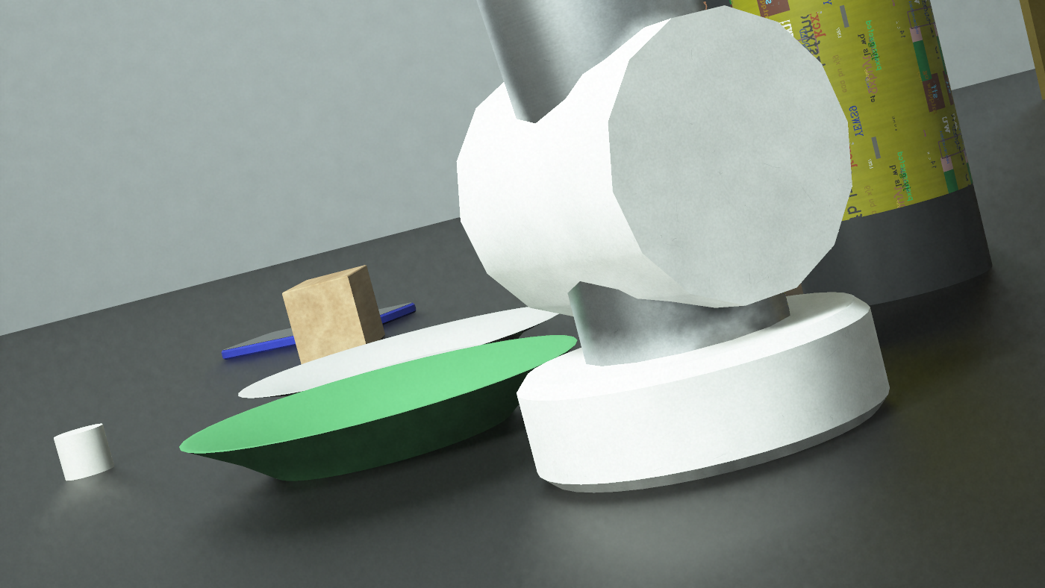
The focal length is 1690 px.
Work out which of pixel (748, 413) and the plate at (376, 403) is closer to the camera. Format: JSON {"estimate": "pixel (748, 413)"}
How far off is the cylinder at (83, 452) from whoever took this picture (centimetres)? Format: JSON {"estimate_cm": 87.9}
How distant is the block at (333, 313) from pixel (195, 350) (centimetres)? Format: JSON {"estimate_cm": 49.6}
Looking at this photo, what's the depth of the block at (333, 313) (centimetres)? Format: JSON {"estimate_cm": 115.0}
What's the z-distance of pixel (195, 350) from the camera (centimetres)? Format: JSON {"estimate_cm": 160.9}
